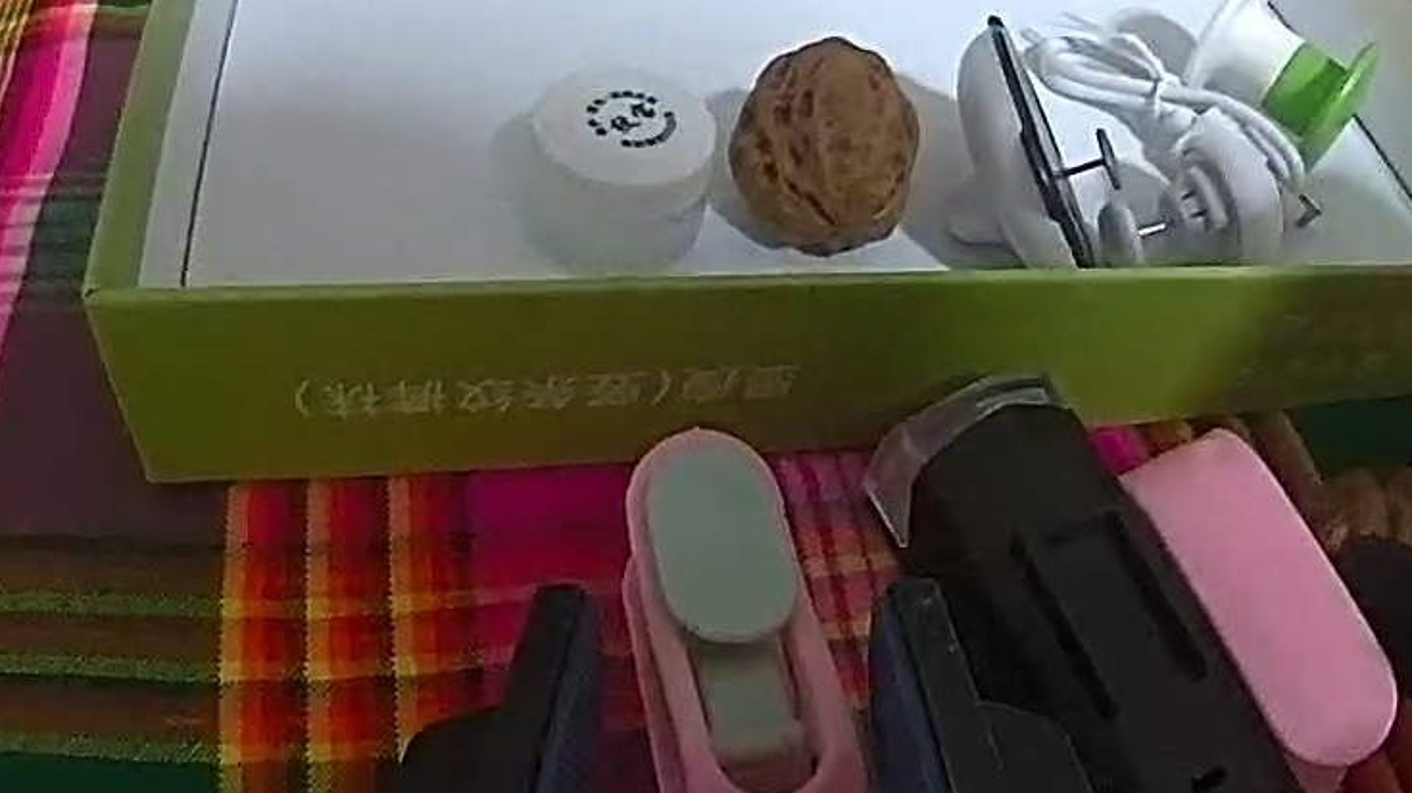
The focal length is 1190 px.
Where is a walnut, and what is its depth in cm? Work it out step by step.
Position in the image: (823, 173)
Edge pixels: (733, 121), (914, 171)
Apparent size = sqrt((914 - 733)^2 + (171 - 121)^2) = 188 px
Physical size: about 2.7 cm
Distance from the camera = focal length * physical size / apparent size = 1190 * 2.7 / 188 = 17.1 cm
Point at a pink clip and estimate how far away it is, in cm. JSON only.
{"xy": [740, 703], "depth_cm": 11.1}
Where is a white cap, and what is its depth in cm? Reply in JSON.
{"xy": [621, 168], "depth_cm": 15.7}
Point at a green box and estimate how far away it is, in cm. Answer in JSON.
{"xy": [771, 356], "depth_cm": 13.5}
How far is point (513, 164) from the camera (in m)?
0.181
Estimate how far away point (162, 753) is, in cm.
11.3
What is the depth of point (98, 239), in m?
0.112
